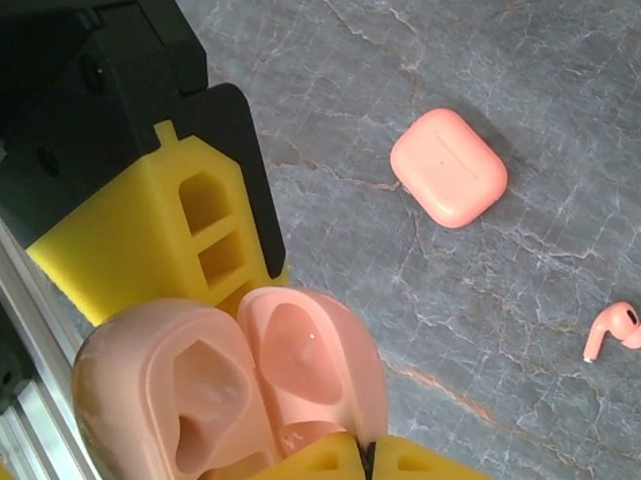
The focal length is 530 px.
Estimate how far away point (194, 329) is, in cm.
7.8
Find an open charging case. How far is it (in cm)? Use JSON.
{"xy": [226, 383], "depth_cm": 8.6}
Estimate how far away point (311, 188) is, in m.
0.32
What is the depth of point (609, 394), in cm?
24.8
